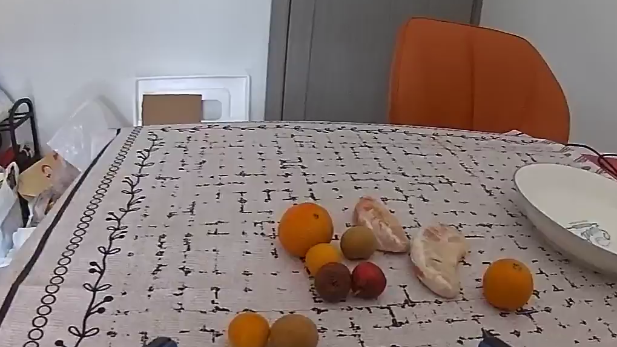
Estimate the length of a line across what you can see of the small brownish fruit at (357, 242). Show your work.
Real size ≈ 2.8 cm
Opposite edges: (339, 242), (376, 242)
Size in the image = 376 − 339 = 37 px
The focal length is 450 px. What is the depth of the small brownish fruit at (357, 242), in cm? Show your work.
Distance from the camera = focal length × real size ÷ size in the image = 450 × 2.8 ÷ 37 = 34.1 cm
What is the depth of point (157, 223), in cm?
36.0
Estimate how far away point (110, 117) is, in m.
1.534
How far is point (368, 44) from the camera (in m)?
1.724
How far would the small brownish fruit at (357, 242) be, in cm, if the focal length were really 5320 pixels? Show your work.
Distance from the camera = focal length × real size ÷ size in the image = 5320 × 2.8 ÷ 37 = 402.6 cm
